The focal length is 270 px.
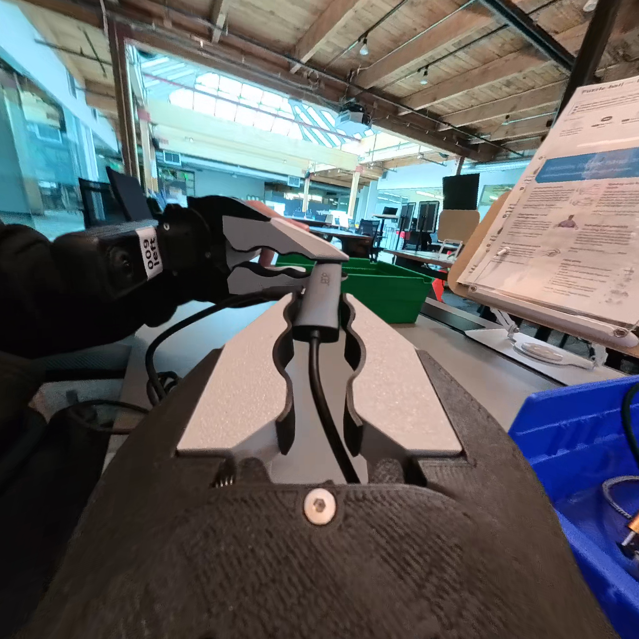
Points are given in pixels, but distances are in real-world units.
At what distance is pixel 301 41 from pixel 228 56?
114.3 centimetres

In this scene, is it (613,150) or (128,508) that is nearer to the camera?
(128,508)

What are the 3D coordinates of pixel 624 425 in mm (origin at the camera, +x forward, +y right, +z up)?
(194, 220, -77)

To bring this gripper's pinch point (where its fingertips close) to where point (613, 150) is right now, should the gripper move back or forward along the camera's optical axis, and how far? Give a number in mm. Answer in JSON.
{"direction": "forward", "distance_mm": 269}

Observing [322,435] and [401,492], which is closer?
[401,492]

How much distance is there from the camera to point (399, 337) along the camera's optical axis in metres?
0.100

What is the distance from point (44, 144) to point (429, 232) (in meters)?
6.088

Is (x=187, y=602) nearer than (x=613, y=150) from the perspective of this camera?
Yes

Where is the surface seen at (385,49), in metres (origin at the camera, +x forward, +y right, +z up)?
(4.099, 1.015, 4.135)

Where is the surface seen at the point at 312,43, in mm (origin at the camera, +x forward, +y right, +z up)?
(3819, -102, 3938)

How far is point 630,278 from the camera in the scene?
34.9cm

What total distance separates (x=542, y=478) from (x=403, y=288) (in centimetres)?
38.0

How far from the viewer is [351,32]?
3.832 m

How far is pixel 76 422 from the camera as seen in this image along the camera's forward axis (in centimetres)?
23.5

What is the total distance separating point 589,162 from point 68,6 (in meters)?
5.878

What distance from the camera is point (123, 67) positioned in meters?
3.753

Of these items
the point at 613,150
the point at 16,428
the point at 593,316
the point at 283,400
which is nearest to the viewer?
the point at 283,400

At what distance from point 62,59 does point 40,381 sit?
7.547 meters

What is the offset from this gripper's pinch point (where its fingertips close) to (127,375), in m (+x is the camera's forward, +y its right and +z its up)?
(0.139, -0.209, -0.075)

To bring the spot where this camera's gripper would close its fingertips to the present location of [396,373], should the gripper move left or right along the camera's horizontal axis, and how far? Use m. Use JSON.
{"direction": "right", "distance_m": 0.024}

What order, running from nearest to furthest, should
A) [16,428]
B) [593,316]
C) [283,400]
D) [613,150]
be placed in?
[283,400], [16,428], [593,316], [613,150]

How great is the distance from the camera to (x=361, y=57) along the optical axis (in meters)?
4.371

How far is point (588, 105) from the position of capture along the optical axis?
484mm

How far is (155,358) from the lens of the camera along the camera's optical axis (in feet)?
1.090

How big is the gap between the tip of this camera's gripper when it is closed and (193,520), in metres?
0.118

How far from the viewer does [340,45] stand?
13.627 ft

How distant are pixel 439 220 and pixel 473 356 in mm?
1955
